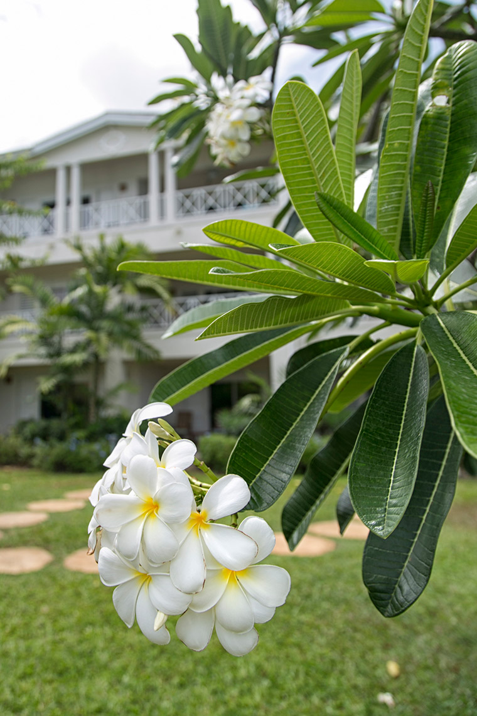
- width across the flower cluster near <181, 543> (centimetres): 11.6
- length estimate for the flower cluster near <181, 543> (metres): 0.172
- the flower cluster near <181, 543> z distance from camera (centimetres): 50.5
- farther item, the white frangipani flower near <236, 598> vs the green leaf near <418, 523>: green leaf
